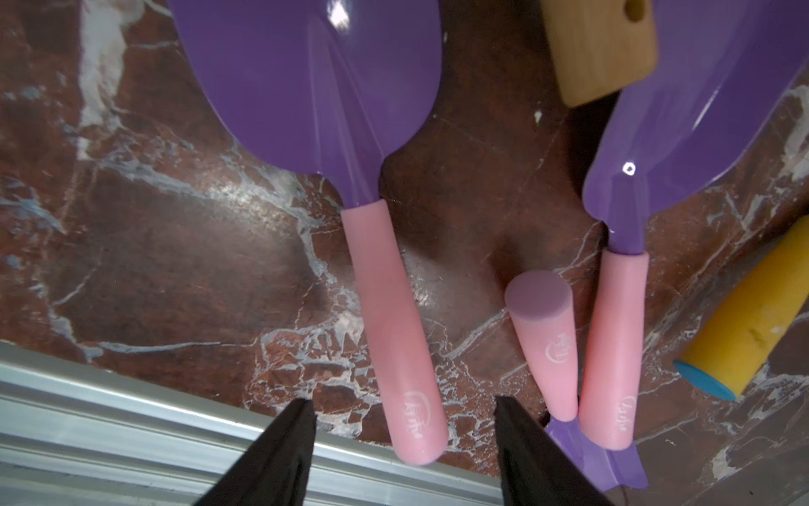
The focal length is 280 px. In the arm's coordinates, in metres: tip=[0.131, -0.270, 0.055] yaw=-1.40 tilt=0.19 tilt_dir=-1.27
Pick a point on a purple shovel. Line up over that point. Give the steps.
Purple shovel: pixel (306, 88)
Spot straight below the gripper: (396, 378)
Error right in the image ≈ -0.023 m
Error up in the image ≈ 0.092 m
Image right, in the arm's axes = (cos(yaw), sin(yaw)) = (cos(-1.40), sin(-1.40)) = (0.170, -0.985)
Image up, in the arm's axes = (-sin(yaw), cos(yaw)) = (0.985, 0.170)
Move = error right × image right + error up × image up = -0.023 × (0.170, -0.985) + 0.092 × (0.985, 0.170) = (0.087, 0.038) m
New position = tip + move = (0.131, -0.270) + (0.087, 0.038) = (0.218, -0.232) m
Distance to move = √(0.087² + 0.038²) = 0.095 m
Lined up before the move (within 0.02 m)? 0.095 ≥ 0.02, so no
